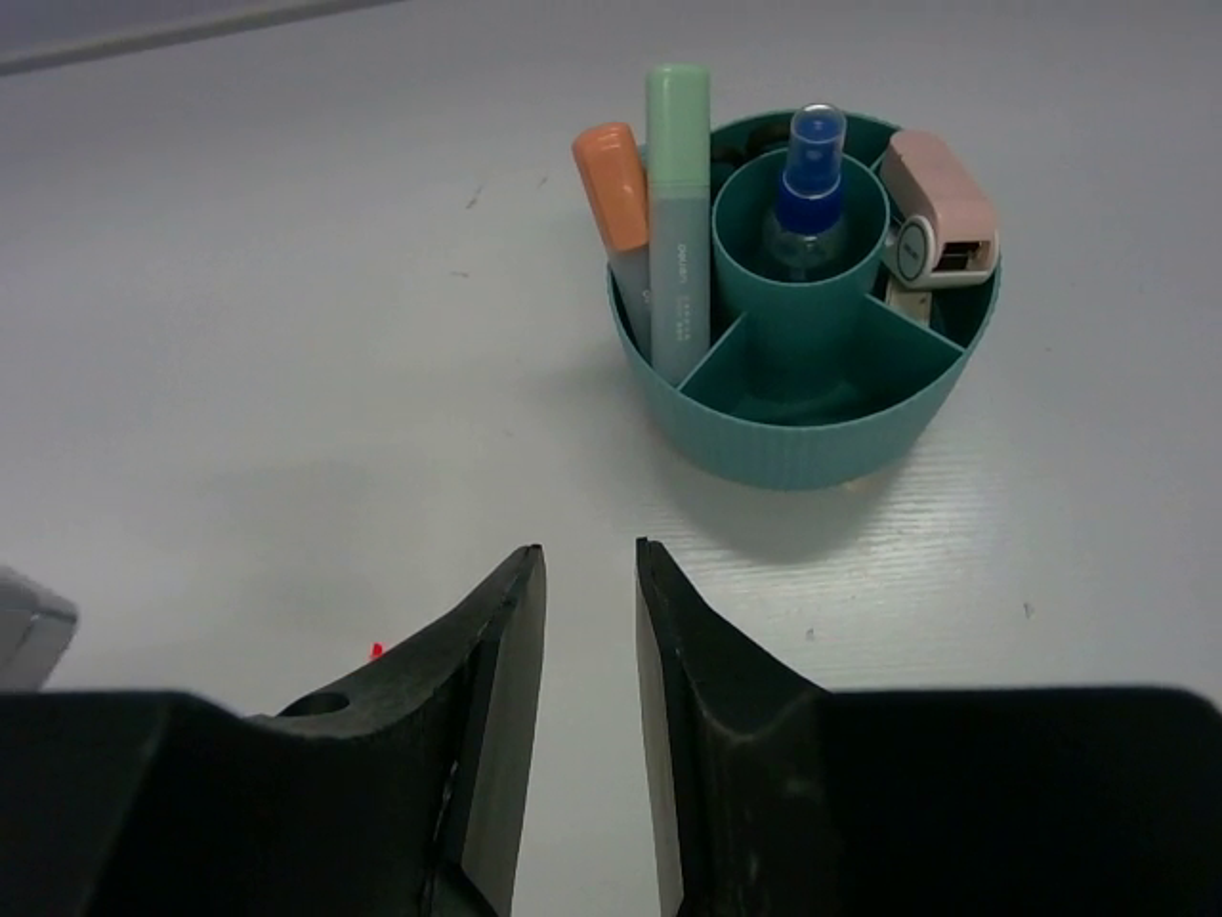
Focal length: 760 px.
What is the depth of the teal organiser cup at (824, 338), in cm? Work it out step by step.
Real size ~ 12.7 cm
Edge pixels: (716, 193), (907, 449)
Size in the image = sqrt((907 - 716)**2 + (449 - 193)**2) = 319 px
Depth = focal length * real size / size in the image = 760 * 12.7 / 319 = 30.3 cm
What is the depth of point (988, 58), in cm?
42.4
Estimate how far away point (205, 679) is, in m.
0.364
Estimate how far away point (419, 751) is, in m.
0.063
